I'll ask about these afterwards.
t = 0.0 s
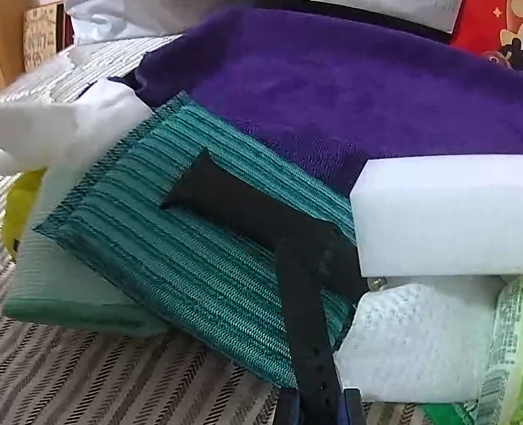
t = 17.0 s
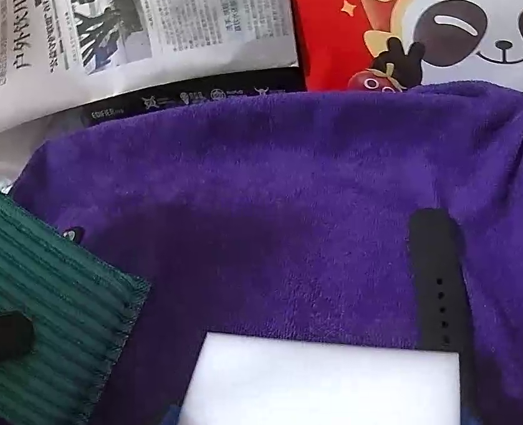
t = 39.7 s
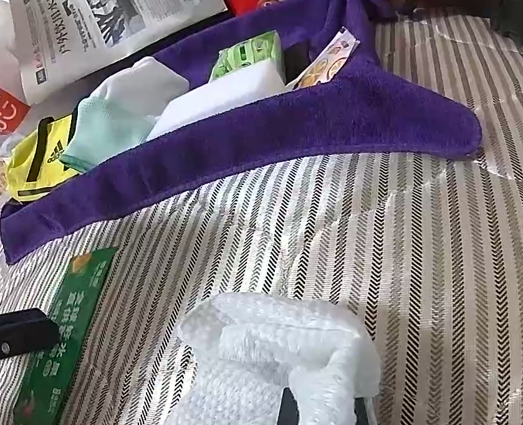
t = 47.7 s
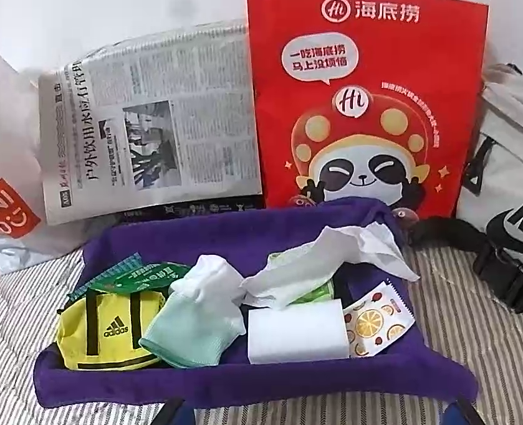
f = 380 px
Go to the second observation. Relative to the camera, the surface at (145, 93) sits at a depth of 11.5 in.
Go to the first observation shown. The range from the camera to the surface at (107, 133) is 5.9 in.
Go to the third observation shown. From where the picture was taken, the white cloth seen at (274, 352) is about 4.8 in away.
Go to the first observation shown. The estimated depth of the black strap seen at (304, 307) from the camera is 4.7 in.
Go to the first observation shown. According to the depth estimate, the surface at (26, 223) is 5.6 in from the camera.
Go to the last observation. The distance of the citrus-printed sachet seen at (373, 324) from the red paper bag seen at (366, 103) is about 8.7 in.
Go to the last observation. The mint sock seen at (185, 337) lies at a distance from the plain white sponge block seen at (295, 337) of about 3.6 in.
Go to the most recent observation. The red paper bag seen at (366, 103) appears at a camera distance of 14.7 in.
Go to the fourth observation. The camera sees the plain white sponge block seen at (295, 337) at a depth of 11.4 in.
